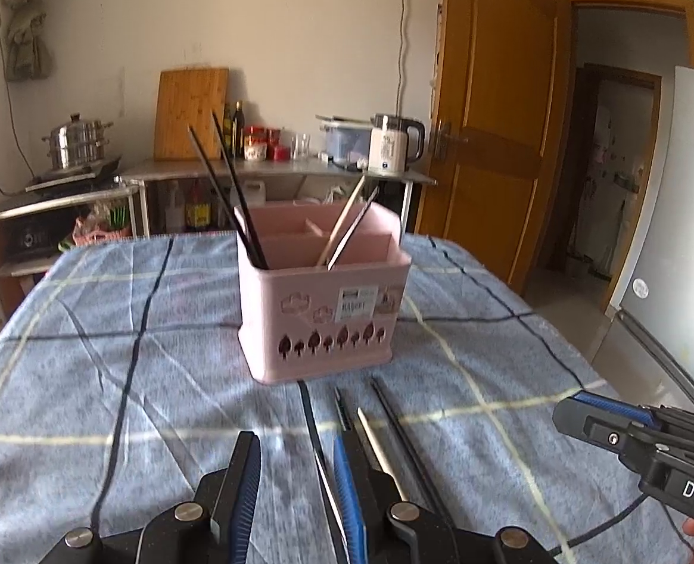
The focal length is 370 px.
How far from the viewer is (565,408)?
0.162 m

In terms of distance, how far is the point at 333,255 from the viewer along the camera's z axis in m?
0.326

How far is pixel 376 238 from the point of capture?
36.0 cm

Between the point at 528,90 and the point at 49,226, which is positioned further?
the point at 528,90

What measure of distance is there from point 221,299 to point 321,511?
295 millimetres

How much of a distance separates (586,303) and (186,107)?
301.6 centimetres

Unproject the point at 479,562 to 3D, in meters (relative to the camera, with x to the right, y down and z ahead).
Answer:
(0.031, 0.056, 0.057)

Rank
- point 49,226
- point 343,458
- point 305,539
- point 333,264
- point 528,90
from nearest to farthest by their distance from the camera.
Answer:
1. point 343,458
2. point 305,539
3. point 333,264
4. point 49,226
5. point 528,90

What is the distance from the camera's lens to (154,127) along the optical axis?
141.8 centimetres

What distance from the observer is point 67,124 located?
1.023 metres

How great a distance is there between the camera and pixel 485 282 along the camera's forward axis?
59.8 cm

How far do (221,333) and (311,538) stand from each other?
0.791 ft

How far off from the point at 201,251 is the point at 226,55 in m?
1.322

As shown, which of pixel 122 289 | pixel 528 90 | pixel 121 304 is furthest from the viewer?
pixel 528 90

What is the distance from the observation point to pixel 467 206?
5.392 ft

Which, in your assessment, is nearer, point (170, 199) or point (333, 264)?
point (333, 264)

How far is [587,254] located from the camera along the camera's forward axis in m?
3.202

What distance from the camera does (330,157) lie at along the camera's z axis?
1571 mm

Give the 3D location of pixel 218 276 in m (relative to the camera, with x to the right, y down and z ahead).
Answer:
(-0.177, -0.011, 0.488)

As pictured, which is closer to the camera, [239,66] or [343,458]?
[343,458]

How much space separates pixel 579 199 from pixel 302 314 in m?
3.510

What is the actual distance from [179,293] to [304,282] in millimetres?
230

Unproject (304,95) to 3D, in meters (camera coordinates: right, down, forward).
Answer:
(-0.170, -0.886, 1.559)
